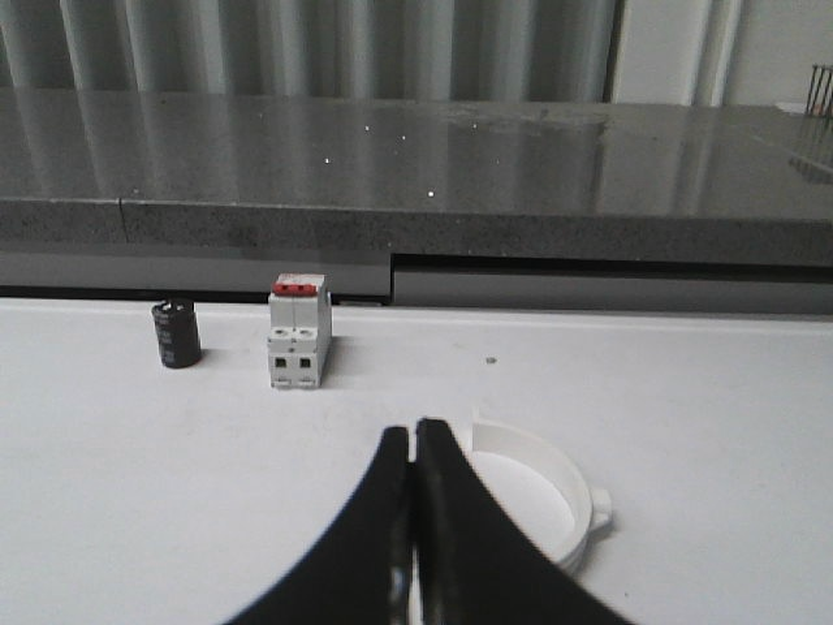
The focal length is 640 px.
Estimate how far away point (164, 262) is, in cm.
58.2
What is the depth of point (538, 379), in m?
0.489
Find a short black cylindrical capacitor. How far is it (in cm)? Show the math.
Location: (175, 318)
Opposite edges: (171, 298), (182, 368)
Size in pixels = √((182 − 171)² + (368 − 298)²) = 71 px
True size ≈ 5.4 cm
Depth = focal length × true size ÷ size in pixels = 640 × 5.4 ÷ 71 = 48.7 cm
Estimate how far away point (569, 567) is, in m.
0.316
